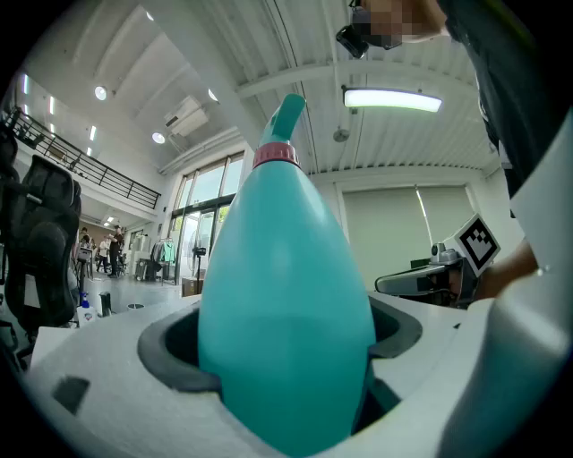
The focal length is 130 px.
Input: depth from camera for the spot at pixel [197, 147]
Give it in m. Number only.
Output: 3.9
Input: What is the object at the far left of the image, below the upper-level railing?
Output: It is a black office-style chair.
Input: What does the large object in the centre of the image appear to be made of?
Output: It appears to be made of plastic.
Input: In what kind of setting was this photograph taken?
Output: A bright, high-ceilinged indoor space
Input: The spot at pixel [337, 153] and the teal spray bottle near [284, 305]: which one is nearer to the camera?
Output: teal spray bottle near [284, 305]
